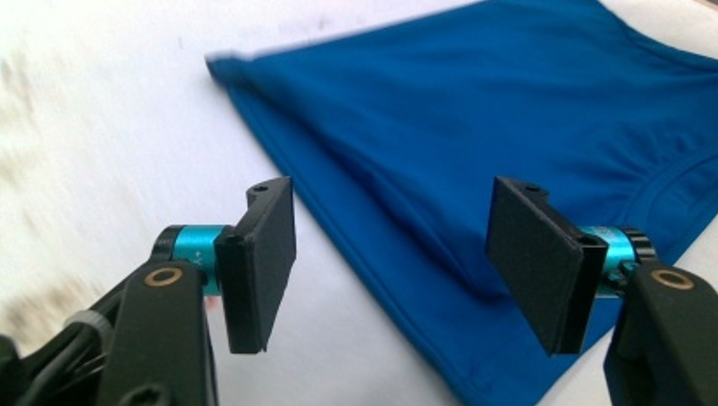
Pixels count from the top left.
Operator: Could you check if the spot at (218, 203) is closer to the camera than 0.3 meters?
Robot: Yes
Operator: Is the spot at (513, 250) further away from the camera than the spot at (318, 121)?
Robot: No
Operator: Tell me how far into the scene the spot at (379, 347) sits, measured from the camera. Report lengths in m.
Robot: 0.136 meters
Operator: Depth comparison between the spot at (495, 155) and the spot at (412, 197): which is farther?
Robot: The spot at (495, 155)
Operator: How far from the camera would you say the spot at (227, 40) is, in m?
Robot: 0.243 meters
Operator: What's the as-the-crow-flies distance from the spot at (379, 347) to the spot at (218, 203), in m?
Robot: 0.091 meters
